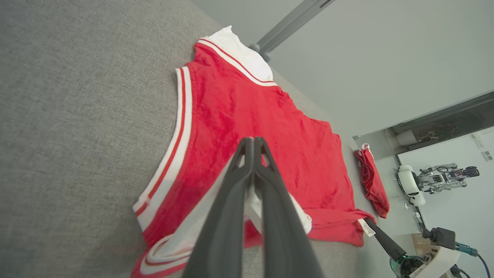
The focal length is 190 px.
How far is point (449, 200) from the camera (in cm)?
265.5
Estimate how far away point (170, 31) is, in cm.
22.7
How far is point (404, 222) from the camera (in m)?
2.379
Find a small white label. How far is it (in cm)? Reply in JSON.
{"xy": [366, 225], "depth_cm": 36.6}
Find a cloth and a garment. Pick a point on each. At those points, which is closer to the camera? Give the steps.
Cloth: at (376, 195), depth ~ 48.5 cm
Garment: at (236, 106), depth ~ 24.4 cm
Depths: 24.4 < 48.5
Answer: garment
